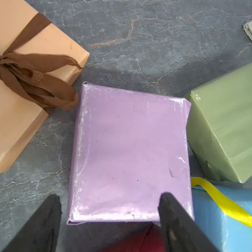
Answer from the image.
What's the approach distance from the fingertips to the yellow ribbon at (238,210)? about 0.062 m
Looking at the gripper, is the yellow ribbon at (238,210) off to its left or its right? right
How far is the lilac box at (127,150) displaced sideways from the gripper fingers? 0.023 m right
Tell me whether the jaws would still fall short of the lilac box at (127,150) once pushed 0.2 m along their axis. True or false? false
